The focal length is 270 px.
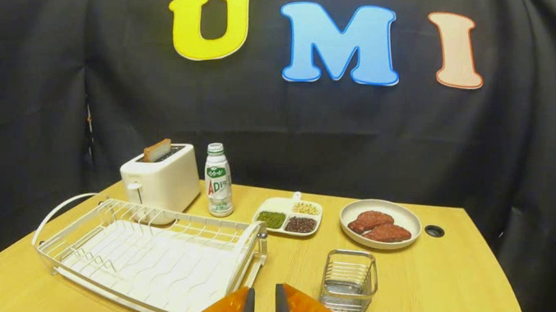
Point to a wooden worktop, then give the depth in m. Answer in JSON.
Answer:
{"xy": [442, 303], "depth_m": 0.316}

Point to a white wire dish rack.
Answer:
[150, 255]

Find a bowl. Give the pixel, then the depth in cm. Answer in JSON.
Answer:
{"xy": [380, 223], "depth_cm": 57.9}

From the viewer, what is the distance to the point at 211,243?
1.645 feet

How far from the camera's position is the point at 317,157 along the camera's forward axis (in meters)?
0.827

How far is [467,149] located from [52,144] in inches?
57.66

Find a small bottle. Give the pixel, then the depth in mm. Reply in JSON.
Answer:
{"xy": [218, 180], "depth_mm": 604}

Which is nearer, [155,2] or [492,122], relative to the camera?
[492,122]

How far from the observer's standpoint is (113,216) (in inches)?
21.94

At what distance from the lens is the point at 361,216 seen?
2.017ft

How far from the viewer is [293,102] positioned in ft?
2.606

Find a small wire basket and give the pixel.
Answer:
(349, 282)

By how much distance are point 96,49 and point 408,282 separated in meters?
1.301

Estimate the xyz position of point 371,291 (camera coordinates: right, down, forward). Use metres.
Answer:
(0.125, 0.199, 0.295)

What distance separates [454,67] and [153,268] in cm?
98.7

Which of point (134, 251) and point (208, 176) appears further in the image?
point (208, 176)

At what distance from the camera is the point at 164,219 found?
558 mm

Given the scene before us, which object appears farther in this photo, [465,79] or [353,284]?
[465,79]

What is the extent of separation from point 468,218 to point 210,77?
0.918 metres

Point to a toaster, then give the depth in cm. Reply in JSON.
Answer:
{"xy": [162, 176], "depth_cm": 54.9}

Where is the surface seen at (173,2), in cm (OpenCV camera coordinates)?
(-35.2, -63.1, 74.9)

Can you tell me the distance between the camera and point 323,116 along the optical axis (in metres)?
0.791

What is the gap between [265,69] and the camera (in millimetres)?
779
